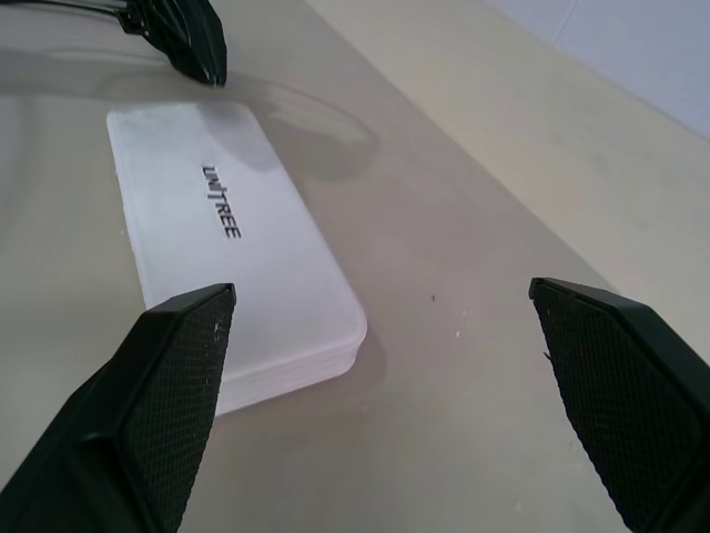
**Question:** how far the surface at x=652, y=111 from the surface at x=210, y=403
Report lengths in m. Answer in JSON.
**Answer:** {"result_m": 0.650}

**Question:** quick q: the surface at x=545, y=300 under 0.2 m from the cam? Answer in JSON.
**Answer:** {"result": true}

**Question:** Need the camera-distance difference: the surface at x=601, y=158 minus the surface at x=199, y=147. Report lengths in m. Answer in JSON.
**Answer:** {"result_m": 0.165}

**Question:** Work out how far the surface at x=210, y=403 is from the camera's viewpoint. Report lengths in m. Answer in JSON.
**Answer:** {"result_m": 0.084}

